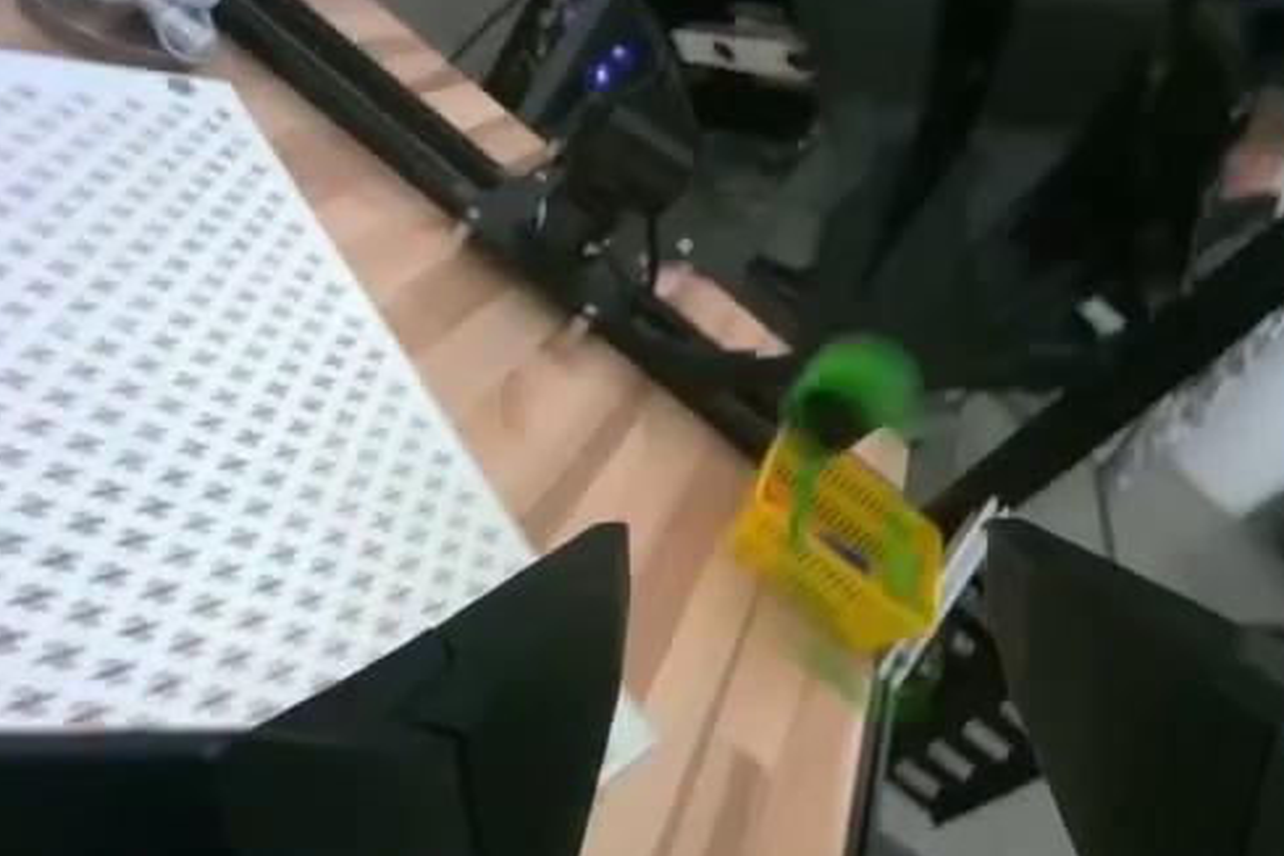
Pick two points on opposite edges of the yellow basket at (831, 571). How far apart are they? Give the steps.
Physical size ≈ 14.8 cm
Opposite edges: (759, 480), (933, 612)
Size in the image = √((933 − 759)² + (612 − 480)²) = 218 px
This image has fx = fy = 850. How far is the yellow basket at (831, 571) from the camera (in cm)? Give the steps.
Depth = focal length × physical size ÷ size in the image = 850 × 14.8 ÷ 218 = 57.7 cm
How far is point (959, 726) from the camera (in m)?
0.730
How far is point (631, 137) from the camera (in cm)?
55.2
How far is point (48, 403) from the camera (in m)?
0.226
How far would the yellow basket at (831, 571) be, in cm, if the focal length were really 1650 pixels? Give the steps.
Depth = focal length × physical size ÷ size in the image = 1650 × 14.8 ÷ 218 = 112.0 cm
